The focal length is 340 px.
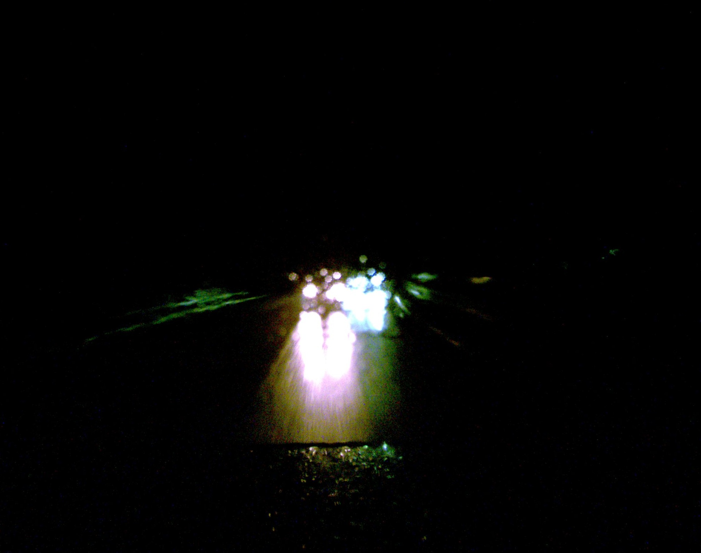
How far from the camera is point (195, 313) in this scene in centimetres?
1295

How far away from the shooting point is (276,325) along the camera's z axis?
10228mm

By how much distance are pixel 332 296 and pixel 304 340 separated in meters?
6.73

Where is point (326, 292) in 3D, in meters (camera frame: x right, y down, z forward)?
(-1.09, 0.72, 15.45)

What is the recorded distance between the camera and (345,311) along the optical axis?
14.2 m

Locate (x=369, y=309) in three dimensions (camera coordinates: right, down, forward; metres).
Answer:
(0.77, 1.39, 14.46)

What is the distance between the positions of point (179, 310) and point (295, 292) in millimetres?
12315

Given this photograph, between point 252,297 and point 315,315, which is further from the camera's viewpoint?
point 252,297

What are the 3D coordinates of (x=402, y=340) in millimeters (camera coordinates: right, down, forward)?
(1235, 1523, 8510)

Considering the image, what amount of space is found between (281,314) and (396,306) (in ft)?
17.4

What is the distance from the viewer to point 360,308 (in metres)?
15.0

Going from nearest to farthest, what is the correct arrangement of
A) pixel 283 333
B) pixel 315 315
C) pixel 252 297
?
pixel 283 333 → pixel 315 315 → pixel 252 297

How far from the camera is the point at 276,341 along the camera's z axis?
315 inches

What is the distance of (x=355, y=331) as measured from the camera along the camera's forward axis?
9688 millimetres

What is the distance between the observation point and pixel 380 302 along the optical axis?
57.6ft

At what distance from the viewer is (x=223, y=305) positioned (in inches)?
613

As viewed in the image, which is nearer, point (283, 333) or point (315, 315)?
point (283, 333)

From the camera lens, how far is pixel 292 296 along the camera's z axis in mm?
21157

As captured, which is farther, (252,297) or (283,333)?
(252,297)

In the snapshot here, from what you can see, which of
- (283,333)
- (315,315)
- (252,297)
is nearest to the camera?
(283,333)

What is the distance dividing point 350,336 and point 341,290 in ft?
21.9

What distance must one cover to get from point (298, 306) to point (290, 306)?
61cm

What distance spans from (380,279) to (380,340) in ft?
68.3
